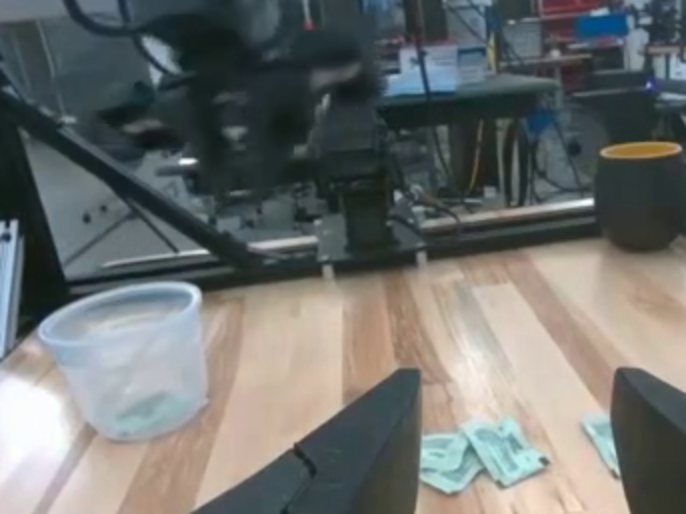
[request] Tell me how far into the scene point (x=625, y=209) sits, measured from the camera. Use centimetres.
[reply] 67.7 cm
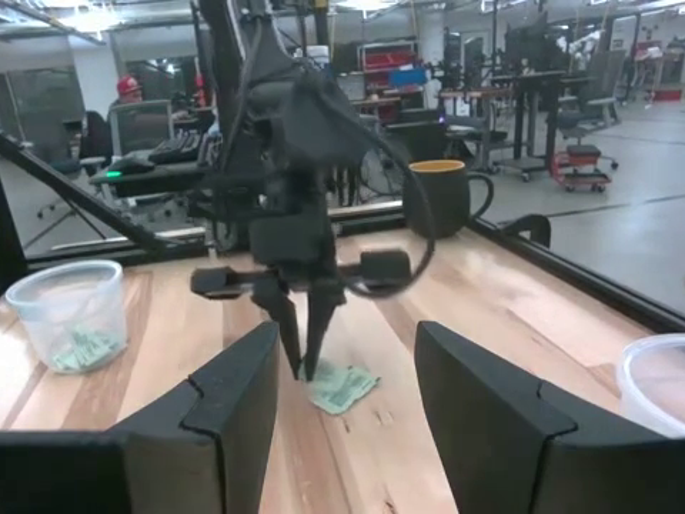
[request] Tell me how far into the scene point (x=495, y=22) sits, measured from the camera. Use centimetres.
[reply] 387.1 cm
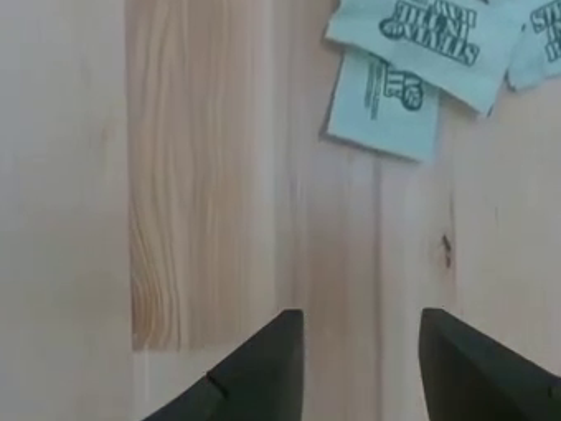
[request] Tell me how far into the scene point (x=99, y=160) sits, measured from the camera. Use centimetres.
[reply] 16.4 cm
